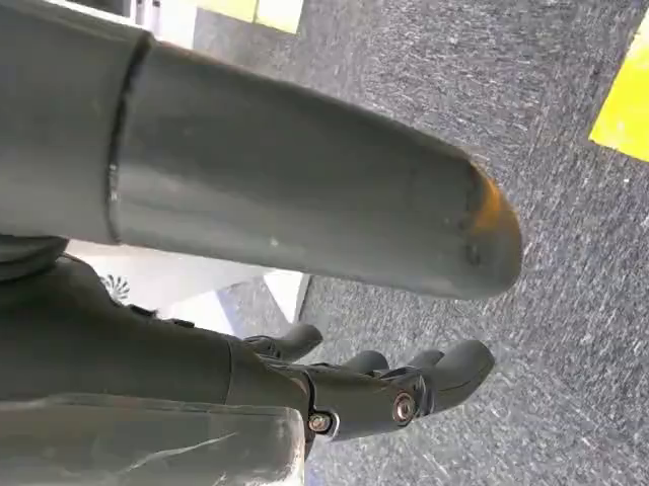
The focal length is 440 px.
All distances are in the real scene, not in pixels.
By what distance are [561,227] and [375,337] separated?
1.512 ft

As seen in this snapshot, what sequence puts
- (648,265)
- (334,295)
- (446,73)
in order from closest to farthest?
(648,265)
(446,73)
(334,295)

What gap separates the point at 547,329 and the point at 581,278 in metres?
0.087

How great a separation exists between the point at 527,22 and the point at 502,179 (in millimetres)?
222

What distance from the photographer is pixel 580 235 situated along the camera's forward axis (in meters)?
0.530

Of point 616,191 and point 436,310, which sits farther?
point 436,310

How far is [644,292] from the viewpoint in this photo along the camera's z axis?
465 mm

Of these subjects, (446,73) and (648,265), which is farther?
(446,73)

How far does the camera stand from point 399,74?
0.832 metres

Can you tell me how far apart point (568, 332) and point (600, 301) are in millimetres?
62

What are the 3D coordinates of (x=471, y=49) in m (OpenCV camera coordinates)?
(0.235, -0.311, 0.682)

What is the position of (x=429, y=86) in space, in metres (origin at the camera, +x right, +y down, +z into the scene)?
(0.186, -0.277, 0.762)

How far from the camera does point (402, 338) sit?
0.831 metres

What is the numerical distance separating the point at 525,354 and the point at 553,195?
22.8 centimetres

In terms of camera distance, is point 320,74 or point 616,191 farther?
point 320,74

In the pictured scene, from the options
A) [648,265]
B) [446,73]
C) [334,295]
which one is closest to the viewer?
[648,265]

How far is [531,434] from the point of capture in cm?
59.4

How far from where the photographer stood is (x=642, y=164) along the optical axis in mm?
467

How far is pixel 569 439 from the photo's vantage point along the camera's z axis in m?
0.546

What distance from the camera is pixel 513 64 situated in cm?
61.5

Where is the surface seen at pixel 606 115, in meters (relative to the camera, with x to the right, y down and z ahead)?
(0.343, -0.155, 0.500)

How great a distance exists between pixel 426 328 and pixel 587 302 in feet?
0.990

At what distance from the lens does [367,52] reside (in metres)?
0.914
